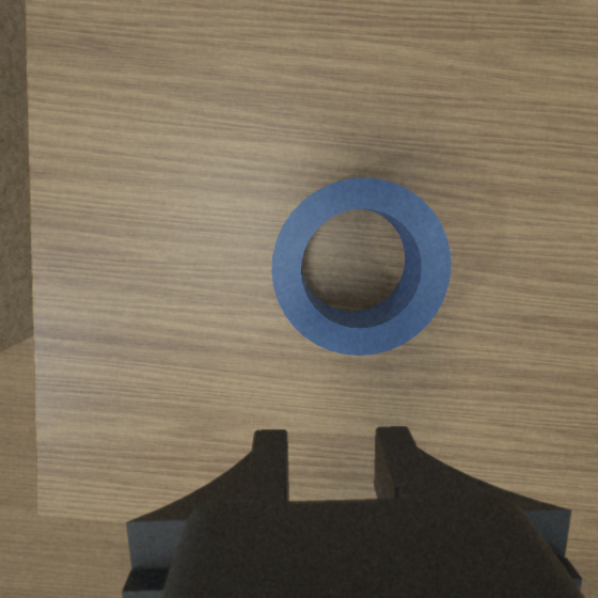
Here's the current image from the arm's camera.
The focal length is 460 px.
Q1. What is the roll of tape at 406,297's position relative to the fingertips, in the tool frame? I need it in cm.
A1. right 6.5; up 0.4; forward 18.0

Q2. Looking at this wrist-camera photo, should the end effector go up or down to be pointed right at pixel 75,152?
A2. up

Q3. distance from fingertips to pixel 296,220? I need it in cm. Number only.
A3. 18.0

